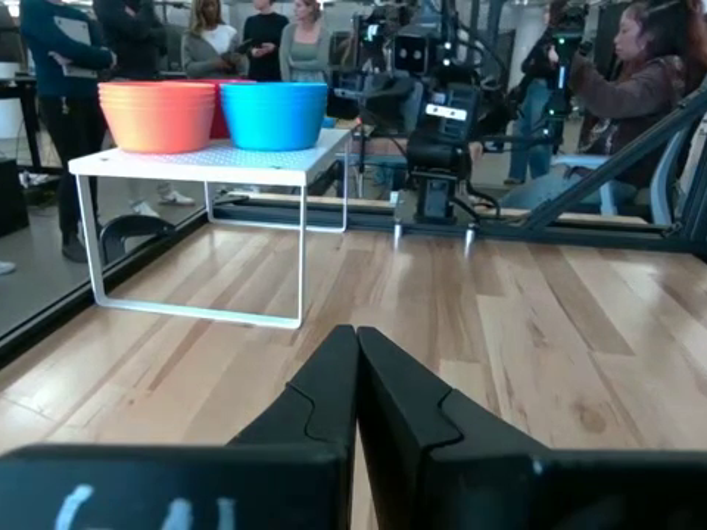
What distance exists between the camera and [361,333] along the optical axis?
4.06 inches

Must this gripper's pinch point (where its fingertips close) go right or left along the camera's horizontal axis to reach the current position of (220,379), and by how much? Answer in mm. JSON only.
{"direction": "left", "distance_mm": 115}

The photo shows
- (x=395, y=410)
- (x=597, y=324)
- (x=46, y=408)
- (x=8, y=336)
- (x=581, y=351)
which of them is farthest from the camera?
(x=597, y=324)

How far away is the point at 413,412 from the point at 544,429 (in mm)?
338

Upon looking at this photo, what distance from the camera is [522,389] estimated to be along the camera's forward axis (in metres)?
0.406

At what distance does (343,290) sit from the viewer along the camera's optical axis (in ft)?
1.871

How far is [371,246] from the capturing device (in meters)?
0.707

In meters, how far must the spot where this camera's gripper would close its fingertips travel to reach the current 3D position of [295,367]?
0.321

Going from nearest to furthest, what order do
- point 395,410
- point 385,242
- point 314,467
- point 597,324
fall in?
point 314,467
point 395,410
point 597,324
point 385,242

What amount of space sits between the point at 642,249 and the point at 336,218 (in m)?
0.463

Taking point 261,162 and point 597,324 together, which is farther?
point 597,324

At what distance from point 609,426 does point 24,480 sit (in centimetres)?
41.4

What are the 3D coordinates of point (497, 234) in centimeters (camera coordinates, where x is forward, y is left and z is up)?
(75.5, -22.0, 4.6)

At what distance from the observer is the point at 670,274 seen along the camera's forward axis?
2.154 feet

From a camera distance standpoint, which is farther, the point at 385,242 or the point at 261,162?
the point at 385,242

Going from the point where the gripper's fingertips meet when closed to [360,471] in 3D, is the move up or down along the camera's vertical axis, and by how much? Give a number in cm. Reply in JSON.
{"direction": "down", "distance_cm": 11.5}

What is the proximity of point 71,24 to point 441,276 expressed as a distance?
2360mm

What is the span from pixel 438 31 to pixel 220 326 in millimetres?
430

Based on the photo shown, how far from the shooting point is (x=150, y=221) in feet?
2.179

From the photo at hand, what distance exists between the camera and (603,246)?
74.3 centimetres

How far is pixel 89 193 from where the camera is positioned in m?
0.468

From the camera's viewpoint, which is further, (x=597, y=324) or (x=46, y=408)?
(x=597, y=324)

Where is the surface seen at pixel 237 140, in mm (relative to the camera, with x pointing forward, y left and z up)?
(523, 129, 138)

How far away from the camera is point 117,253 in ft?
2.123

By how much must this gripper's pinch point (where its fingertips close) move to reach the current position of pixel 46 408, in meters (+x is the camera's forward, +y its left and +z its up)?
(0.235, 0.237, -0.090)

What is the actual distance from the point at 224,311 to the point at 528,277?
38.0cm

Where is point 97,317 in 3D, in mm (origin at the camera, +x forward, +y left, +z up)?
(480, 268, -55)
